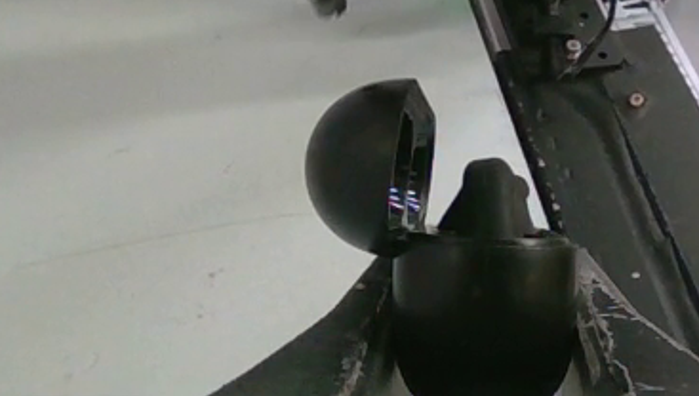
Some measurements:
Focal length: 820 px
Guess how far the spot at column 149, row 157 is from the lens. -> 50.3 centimeters
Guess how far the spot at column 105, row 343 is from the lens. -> 43.4 centimeters
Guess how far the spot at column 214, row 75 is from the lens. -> 54.1 centimeters
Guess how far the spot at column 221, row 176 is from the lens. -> 49.3 centimeters
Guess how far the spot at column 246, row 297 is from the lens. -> 44.4 centimeters
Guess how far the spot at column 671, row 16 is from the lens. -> 55.5 centimeters
